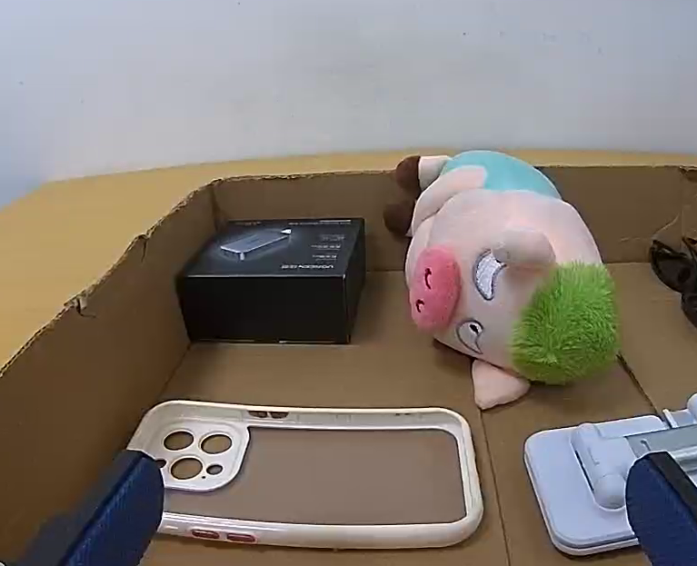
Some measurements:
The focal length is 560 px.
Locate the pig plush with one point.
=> (495,276)
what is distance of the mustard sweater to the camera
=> No mustard sweater visible
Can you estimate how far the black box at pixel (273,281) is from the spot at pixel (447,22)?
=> 67.3 centimetres
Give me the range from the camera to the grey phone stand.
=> 19.0 centimetres
